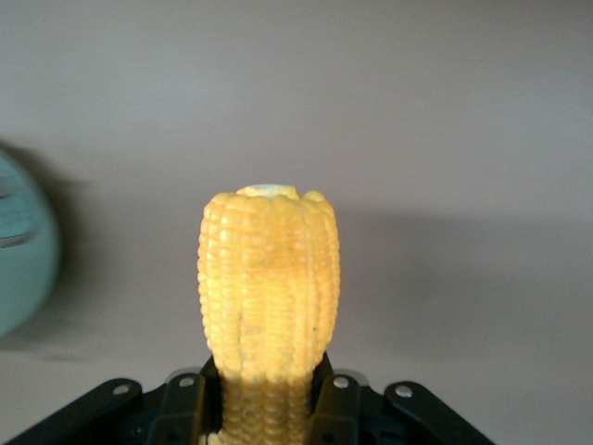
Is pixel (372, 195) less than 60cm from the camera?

Yes.

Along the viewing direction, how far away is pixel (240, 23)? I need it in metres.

Pixel (240, 23) sits about 0.372m away.

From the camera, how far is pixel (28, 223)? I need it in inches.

Somewhere near 15.6in.

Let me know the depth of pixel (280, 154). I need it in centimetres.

The camera is 40.0cm from pixel (280, 154).

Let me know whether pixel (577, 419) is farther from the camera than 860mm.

No.

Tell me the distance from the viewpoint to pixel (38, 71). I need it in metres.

I'd say 0.390m.

